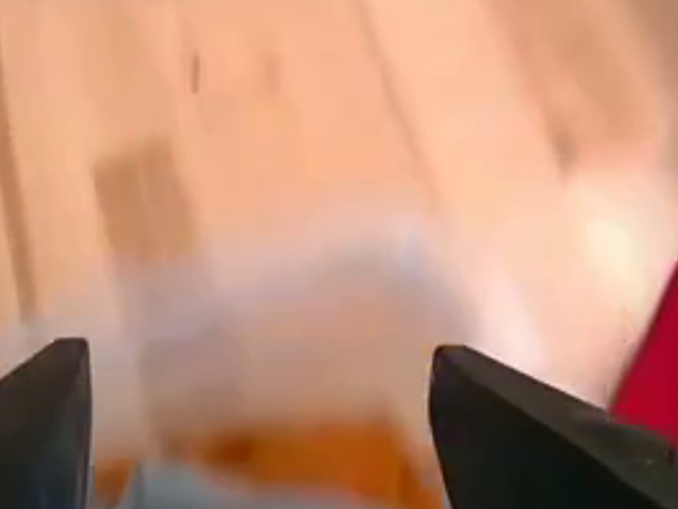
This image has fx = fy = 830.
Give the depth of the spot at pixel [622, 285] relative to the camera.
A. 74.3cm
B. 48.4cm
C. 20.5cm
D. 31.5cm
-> D
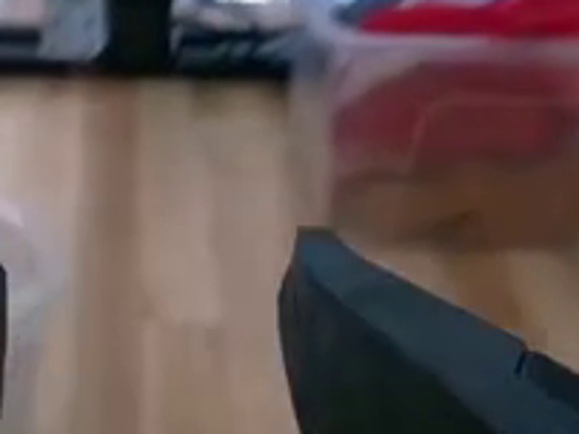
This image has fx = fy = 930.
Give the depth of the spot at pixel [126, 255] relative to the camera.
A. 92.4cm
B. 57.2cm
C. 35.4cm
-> B
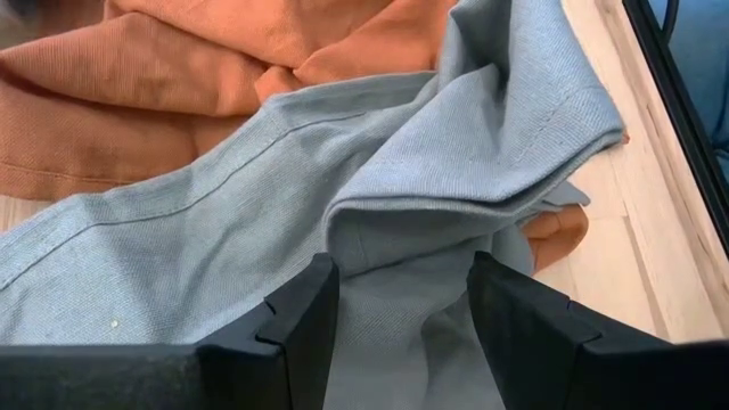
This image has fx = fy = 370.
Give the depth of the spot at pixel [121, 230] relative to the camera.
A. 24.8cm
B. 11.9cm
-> B
